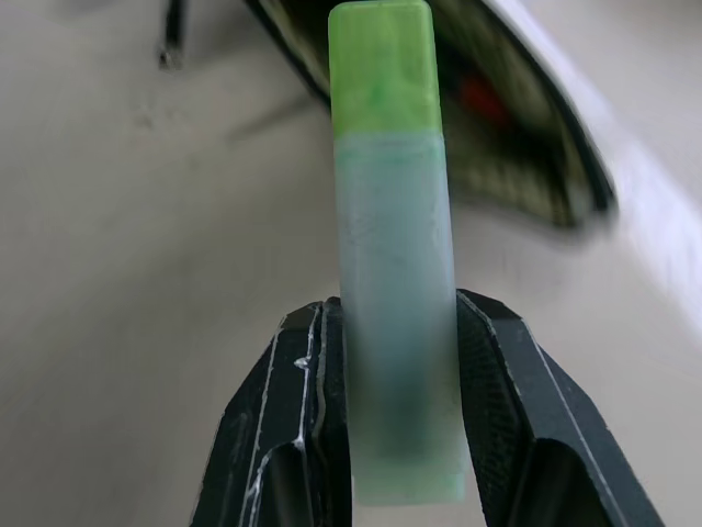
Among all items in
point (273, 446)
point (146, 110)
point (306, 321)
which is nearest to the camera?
point (273, 446)

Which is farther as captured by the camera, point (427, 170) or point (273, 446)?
point (427, 170)

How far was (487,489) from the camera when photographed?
0.069m

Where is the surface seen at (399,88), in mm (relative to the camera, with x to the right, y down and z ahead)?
(11, -36, 88)

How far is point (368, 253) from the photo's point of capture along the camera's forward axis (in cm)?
8.6

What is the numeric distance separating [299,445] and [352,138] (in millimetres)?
59

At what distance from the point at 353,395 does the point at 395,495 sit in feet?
0.073

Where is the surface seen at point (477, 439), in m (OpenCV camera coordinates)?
(0.023, 0.031, 0.075)

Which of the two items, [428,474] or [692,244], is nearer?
[428,474]

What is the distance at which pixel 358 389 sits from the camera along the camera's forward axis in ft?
0.275

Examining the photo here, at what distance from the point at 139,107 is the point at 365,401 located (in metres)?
0.177

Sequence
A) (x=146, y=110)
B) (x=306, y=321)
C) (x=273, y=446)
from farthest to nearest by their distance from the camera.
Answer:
(x=146, y=110) > (x=306, y=321) > (x=273, y=446)

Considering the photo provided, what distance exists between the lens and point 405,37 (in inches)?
3.53

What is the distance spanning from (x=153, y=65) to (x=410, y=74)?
16.1cm

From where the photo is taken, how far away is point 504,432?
0.062 meters

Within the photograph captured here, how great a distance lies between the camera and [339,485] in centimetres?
6.2

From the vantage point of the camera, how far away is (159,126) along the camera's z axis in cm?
19.4

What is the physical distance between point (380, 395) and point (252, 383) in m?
0.028

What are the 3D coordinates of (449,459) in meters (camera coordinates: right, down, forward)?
(0.020, 0.039, 0.085)

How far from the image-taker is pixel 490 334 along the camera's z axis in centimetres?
7.1

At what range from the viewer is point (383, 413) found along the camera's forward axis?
8.4 centimetres

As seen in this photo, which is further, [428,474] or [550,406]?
[428,474]
